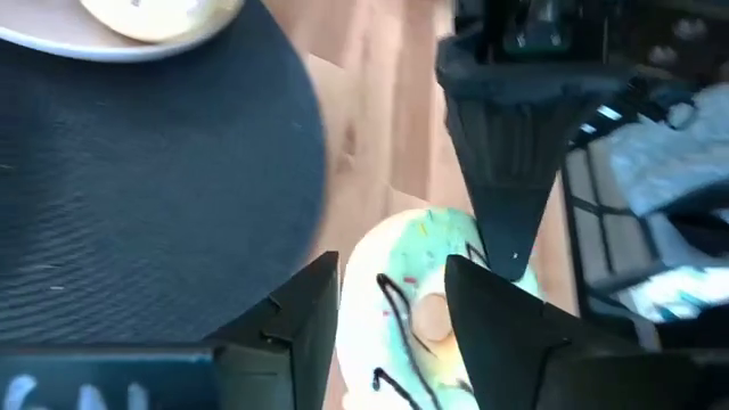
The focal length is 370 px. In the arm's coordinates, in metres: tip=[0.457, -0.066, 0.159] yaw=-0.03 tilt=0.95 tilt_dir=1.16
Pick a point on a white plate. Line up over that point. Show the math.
White plate: pixel (51, 26)
Spot straight below the gripper: (274, 343)
Error right in the picture: about -0.158 m
Error up in the picture: about 0.156 m
Picture right, in the arm's axes = (cos(yaw), sin(yaw)) = (cos(-0.03), sin(-0.03)) = (1.000, -0.030)
Picture up, in the arm's axes = (-sin(yaw), cos(yaw)) = (0.030, 1.000)
Move = error right * picture right + error up * picture up = -0.158 * (1.000, -0.030) + 0.156 * (0.030, 1.000) = (-0.153, 0.161) m
New position = tip + move = (0.457, -0.066) + (-0.153, 0.161) = (0.304, 0.095) m
Length of the move = sqrt((-0.153)^2 + 0.161^2) = 0.222 m
Lined up before moving (within 0.02 m)? 0.222 >= 0.02, so no
